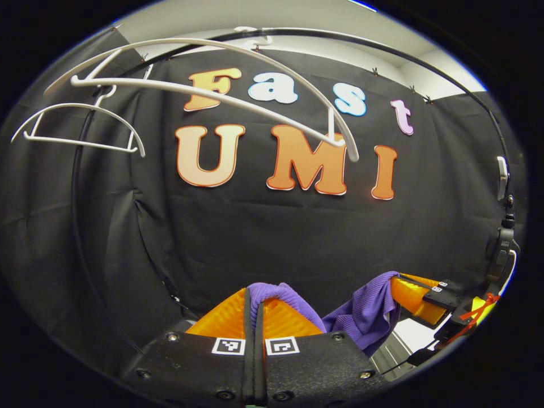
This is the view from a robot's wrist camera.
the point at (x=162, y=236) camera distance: 82.8cm.
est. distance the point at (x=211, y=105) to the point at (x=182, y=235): 72.9cm.
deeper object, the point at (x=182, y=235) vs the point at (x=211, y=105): The point at (x=182, y=235).
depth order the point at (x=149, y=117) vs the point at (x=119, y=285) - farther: The point at (x=149, y=117).
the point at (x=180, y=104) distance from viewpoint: 69.2cm.
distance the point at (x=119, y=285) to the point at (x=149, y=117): 98.5cm.
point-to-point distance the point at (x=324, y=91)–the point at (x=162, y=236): 121.8cm.
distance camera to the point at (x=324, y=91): 73.4cm.
